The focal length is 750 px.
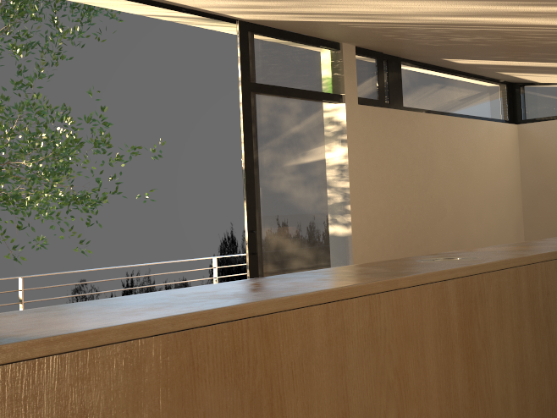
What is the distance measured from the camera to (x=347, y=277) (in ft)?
4.59

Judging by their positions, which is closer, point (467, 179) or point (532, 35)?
point (532, 35)

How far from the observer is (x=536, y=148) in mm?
7940

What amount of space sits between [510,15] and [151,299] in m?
3.51

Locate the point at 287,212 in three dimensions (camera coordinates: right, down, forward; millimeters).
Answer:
(68, 27, 5551)

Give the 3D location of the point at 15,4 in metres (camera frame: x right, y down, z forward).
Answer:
(-2.64, -2.08, 7.87)

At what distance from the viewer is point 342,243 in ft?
19.6

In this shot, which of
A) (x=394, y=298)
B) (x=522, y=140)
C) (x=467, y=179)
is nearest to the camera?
(x=394, y=298)

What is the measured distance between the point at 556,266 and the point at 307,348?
893 millimetres

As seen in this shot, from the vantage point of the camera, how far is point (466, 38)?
5.16m

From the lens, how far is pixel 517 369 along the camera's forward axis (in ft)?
5.30

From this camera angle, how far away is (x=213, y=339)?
3.38 ft

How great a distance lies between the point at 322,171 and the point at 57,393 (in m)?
5.02

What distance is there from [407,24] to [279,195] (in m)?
1.57

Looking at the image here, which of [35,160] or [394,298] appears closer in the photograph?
[394,298]

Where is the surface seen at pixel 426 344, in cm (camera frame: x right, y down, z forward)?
(27, 25, 138)

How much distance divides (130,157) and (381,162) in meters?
3.17

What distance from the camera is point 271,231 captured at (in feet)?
17.8

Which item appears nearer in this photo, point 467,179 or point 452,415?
point 452,415

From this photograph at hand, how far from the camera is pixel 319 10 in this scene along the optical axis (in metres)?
4.57

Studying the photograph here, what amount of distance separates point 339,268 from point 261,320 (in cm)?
55

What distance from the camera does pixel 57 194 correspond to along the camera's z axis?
327 inches

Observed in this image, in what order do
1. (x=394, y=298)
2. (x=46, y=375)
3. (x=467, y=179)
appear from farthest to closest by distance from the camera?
(x=467, y=179), (x=394, y=298), (x=46, y=375)
